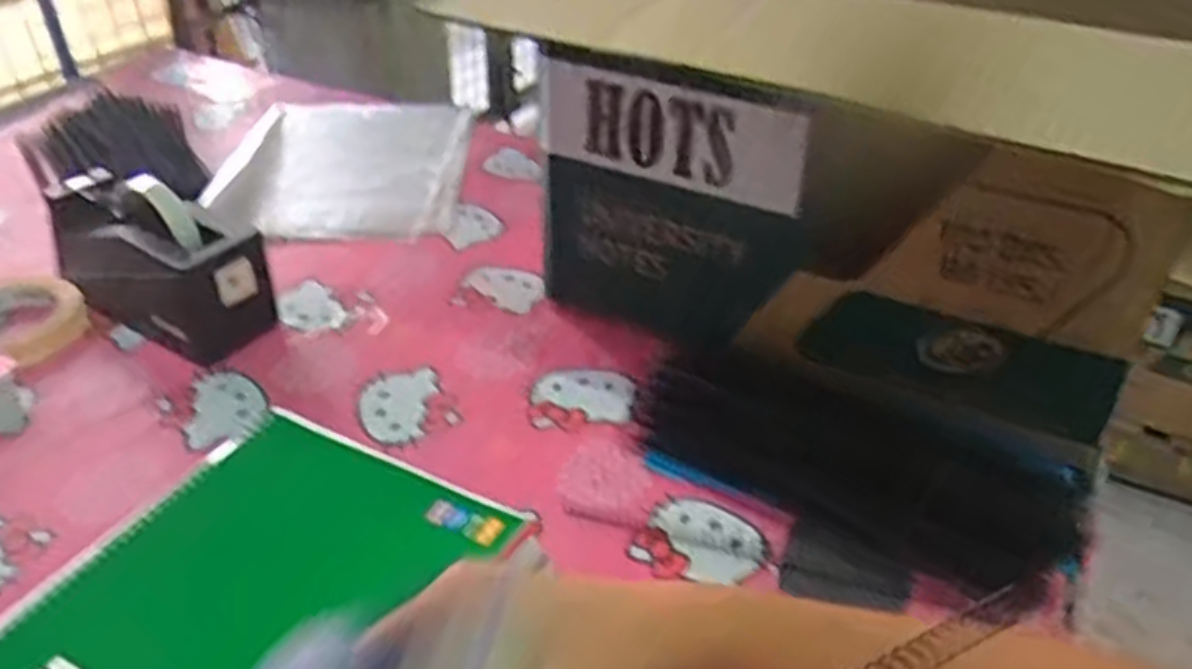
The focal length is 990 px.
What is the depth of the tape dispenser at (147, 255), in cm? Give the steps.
Edge pixels: (43, 196), (278, 318)
Real size ≈ 21.6 cm
Size in the image = √((278 - 43)² + (318 - 196)²) = 265 px
Depth = focal length × real size / size in the image = 990 × 21.6 / 265 = 80.7 cm
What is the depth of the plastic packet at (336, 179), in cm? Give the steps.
Edge pixels: (215, 172), (463, 171)
Real size ≈ 26.6 cm
Size in the image = √((463 - 215)² + (172 - 171)²) = 248 px
Depth = focal length × real size / size in the image = 990 × 26.6 / 248 = 106.2 cm
